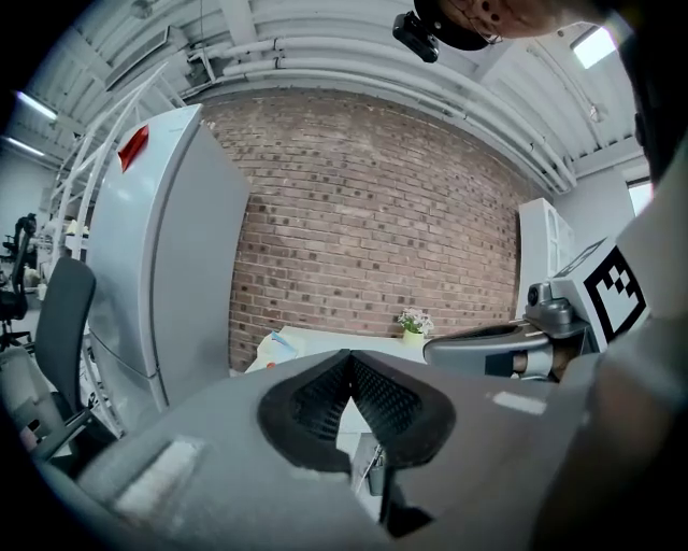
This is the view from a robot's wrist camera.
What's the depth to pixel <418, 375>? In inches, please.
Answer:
2.5
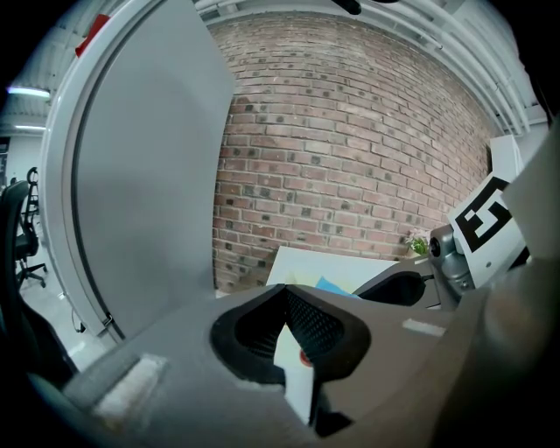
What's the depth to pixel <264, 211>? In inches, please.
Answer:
23.2
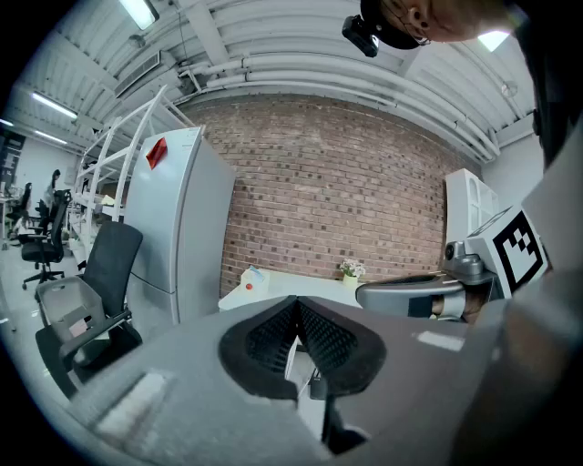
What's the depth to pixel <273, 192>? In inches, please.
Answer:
42.3
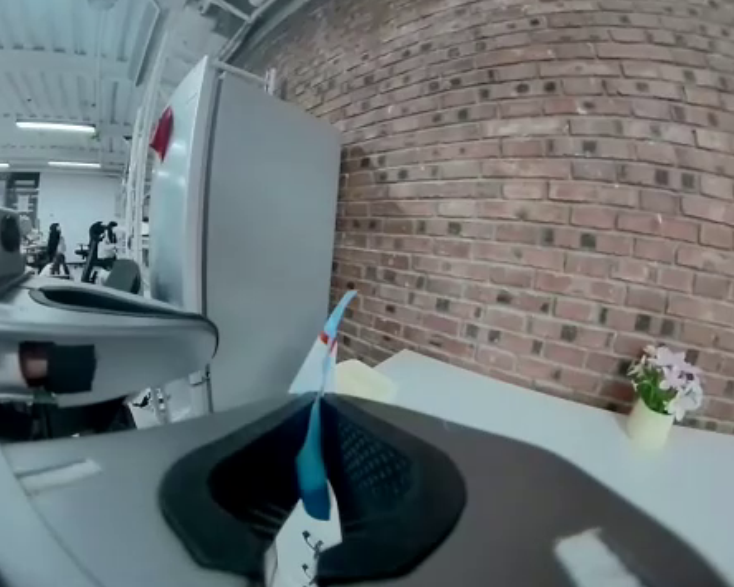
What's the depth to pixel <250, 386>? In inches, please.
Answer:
27.8
